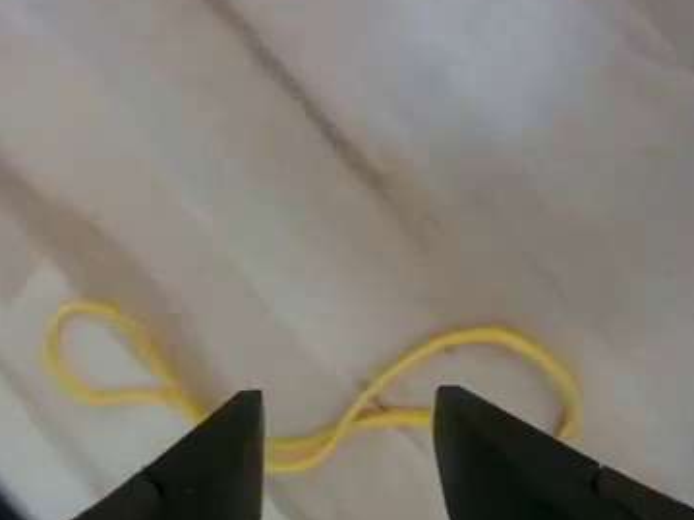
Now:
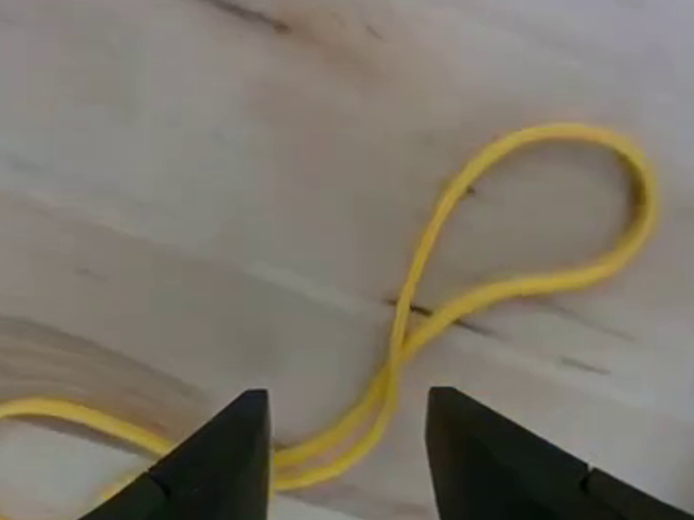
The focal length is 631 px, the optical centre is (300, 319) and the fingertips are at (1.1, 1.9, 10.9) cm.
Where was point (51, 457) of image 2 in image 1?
[105, 349]
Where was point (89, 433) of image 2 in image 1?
[130, 349]
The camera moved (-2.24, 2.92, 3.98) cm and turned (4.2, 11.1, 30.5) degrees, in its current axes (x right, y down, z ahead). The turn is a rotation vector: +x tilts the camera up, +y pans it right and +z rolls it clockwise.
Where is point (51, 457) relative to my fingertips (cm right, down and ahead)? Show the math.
In image 1: (105, 349)
Lens distortion: small
Corrected for the turn = (105, 349) rotated by (-4.2, -11.1, -30.5) degrees = (24, 535)
Disparity in y = 535 - 457 = 78 px
Pixels from centre = 535 - 319 = 216 px
Depth = (focal length * move down - pixels from centre * move ahead) / disparity = (631 * 2.92 - 216 * 3.98) / 78 = (1842.52 - 859.68) / 78 = 982.84 / 78 = 12.6 cm
Right of the camera = (x - centre x) * depth / focal length = (51 - 300) * 12.6 / 631 = -5.0 cm
Down from the camera = (y - centre y) * depth / focal length = (457 - 319) * 12.6 / 631 = 2.8 cm
Offset = (right, down, depth) - fingertips = (-5.0, 2.8, 12.6) - (1.1, 1.9, 10.9) = (-6.1, 0.9, 1.7) cm
Between the fingers? no
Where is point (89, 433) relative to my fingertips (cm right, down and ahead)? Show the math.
In image 1: (130, 349)
Lens distortion: small
Corrected for the turn = (130, 349) rotated by (-4.2, -11.1, -30.5) degrees = (49, 520)
Disparity in y = 520 - 433 = 87 px
Pixels from centre = 520 - 319 = 201 px
Depth = (focal length * move down - pixels from centre * move ahead) / disparity = (631 * 2.92 - 201 * 3.98) / 87 = (1842.52 - 799.98) / 87 = 1042.54 / 87 = 12.0 cm
Right of the camera = (x - centre x) * depth / focal length = (89 - 300) * 12.0 / 631 = -4.0 cm
Down from the camera = (y - centre y) * depth / focal length = (433 - 319) * 12.0 / 631 = 2.2 cm
Offset = (right, down, depth) - fingertips = (-4.0, 2.2, 12.0) - (1.1, 1.9, 10.9) = (-5.1, 0.3, 1.1) cm
Between the fingers? no
